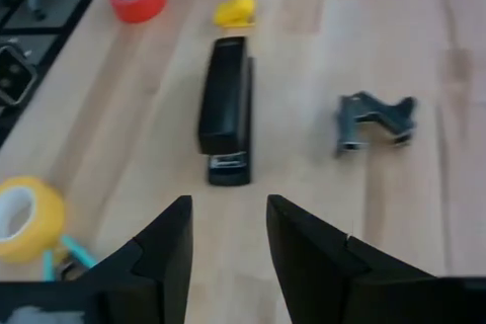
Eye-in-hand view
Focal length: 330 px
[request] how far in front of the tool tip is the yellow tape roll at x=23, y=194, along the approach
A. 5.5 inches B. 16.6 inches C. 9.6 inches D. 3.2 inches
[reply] A
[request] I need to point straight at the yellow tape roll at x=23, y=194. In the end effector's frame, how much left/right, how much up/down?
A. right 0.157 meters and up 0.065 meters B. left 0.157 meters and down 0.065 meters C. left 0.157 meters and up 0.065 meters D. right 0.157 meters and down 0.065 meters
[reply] B
